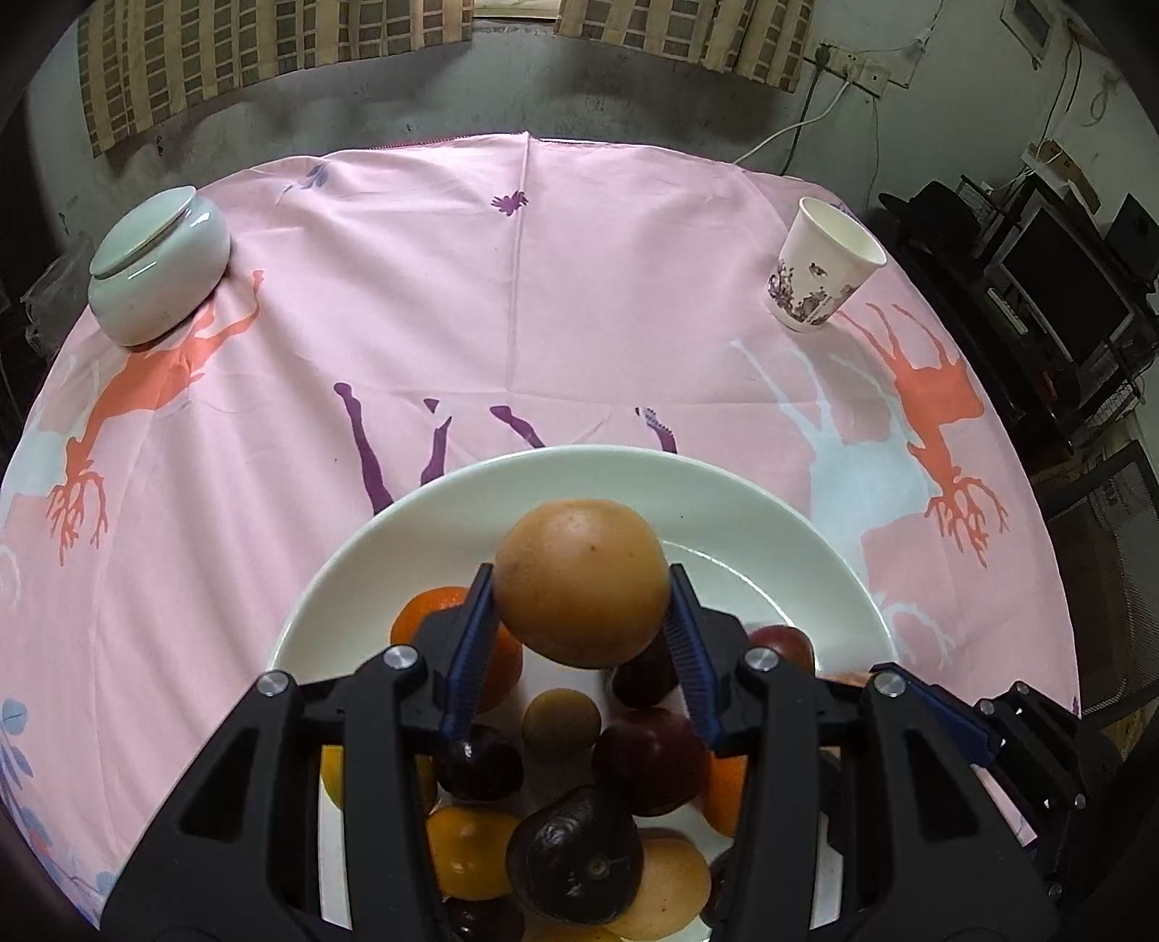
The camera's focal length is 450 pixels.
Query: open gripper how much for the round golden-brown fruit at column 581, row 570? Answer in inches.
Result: 1.7 inches
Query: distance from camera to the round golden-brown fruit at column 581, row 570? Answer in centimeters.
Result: 9.8 centimeters
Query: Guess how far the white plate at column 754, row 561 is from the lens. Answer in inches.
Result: 7.0 inches
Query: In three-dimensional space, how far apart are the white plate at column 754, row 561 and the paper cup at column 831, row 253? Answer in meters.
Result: 0.200 meters
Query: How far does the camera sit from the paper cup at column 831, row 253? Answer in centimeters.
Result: 22.7 centimeters
